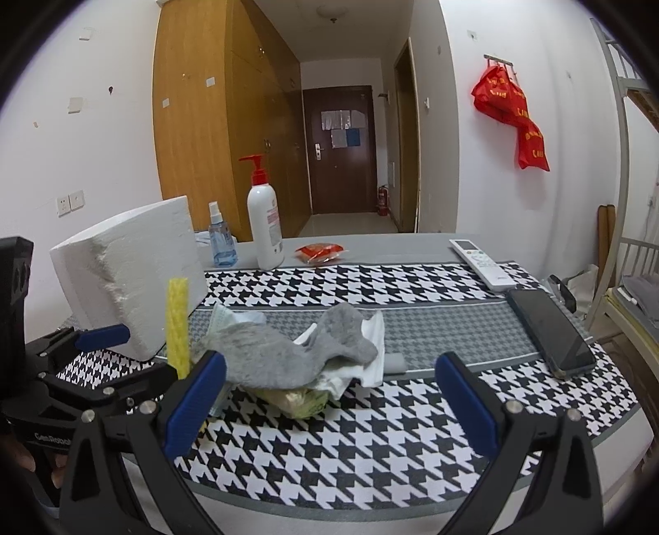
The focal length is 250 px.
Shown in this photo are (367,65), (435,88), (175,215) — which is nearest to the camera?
(175,215)

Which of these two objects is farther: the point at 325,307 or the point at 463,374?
the point at 325,307

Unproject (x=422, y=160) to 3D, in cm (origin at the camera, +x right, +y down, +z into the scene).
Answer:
(73.4, -95.2, 174.8)

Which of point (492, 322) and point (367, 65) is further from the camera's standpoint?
point (367, 65)

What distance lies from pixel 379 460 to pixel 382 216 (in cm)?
369.5

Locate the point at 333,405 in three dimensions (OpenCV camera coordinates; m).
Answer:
(0.003, 0.103, 0.191)

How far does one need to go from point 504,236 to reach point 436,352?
1.404 metres

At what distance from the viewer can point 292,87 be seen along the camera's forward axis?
252.3 centimetres

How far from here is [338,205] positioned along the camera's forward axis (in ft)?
12.622

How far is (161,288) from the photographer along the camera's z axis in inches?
10.35

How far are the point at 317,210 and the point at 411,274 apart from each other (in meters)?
3.708

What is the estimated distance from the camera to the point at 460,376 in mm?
85

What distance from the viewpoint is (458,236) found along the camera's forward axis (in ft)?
1.758

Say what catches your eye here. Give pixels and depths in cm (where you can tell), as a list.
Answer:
- yellow foam net (178, 325)
- houndstooth-covered desk (412, 288): 34.5 cm
- houndstooth cloth (371, 428): 16.8 cm
- grey sock (288, 354): 18.8 cm

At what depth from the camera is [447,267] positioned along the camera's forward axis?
0.395m

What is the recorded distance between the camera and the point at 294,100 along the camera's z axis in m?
2.674

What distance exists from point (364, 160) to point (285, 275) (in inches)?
141.68

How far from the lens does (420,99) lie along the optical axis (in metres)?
1.487
